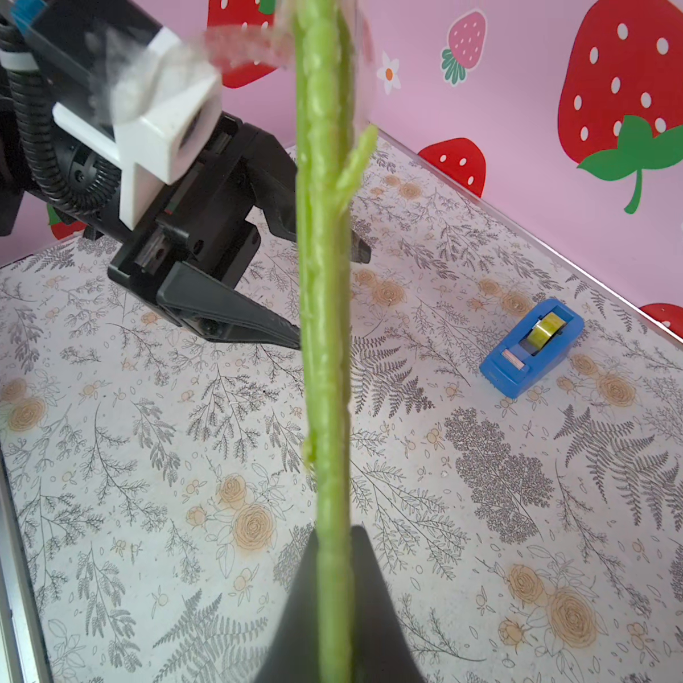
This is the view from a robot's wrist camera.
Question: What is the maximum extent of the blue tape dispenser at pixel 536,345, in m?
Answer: About 0.124 metres

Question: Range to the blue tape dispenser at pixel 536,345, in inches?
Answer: About 17.1 inches

